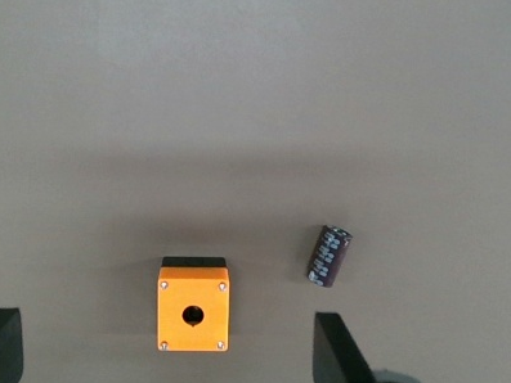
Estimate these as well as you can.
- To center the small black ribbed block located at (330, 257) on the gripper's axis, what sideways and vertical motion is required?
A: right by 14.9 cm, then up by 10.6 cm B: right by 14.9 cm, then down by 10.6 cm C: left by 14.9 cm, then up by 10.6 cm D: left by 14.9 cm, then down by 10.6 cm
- B: right by 14.9 cm, then down by 10.6 cm
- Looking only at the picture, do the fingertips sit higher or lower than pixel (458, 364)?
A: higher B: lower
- A: higher
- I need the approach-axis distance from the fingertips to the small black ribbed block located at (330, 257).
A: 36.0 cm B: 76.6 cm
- A: 36.0 cm
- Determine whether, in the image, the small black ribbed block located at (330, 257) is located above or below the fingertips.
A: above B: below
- A: above
